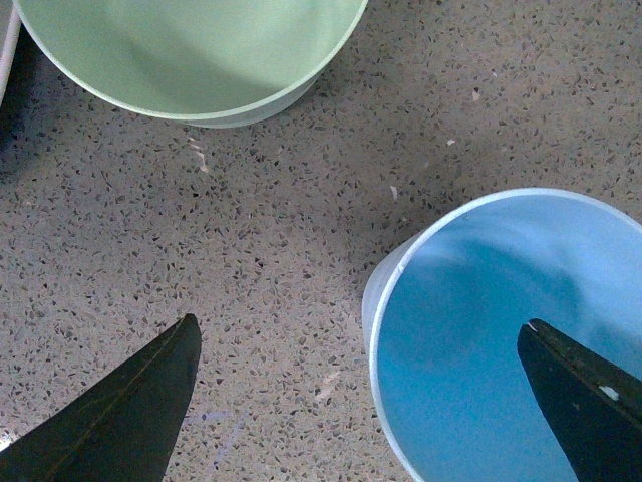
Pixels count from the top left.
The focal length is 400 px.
Operator: How much further along its pointing direction must the tool tip go to reach the level of the green bowl at (191, 49)? Tell me briefly.
Robot: 108 mm ahead.
Operator: With respect to the gripper, is the green bowl at (191, 49) located on the left or on the right? Tell me briefly.
Robot: It's left for the green bowl at (191, 49).
